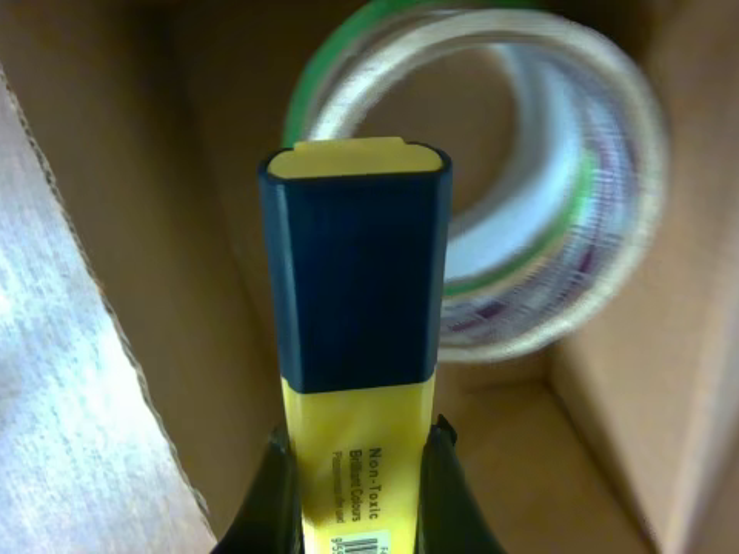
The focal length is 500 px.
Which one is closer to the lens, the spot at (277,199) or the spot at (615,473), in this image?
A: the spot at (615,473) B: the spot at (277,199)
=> B
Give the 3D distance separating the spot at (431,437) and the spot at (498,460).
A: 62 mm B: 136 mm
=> B
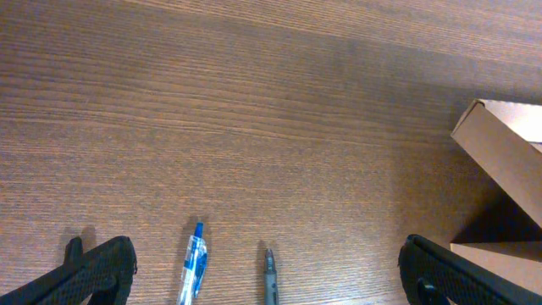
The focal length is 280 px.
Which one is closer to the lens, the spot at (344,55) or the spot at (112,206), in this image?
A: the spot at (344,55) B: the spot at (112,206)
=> B
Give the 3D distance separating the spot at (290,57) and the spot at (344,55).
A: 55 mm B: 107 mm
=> A
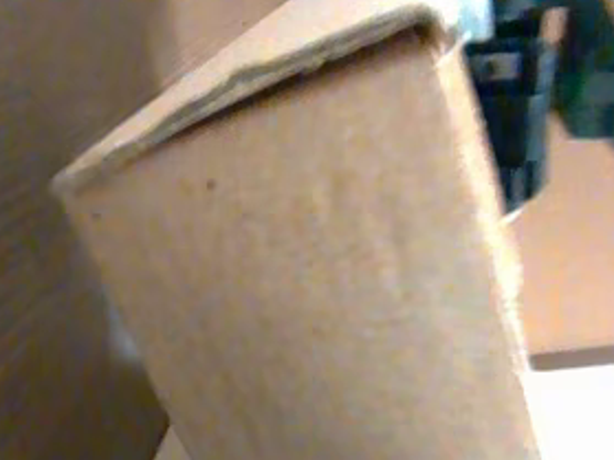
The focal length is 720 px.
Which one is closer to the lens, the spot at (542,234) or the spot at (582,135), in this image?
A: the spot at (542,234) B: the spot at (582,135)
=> B
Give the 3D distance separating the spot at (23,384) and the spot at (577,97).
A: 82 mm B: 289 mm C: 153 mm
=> B
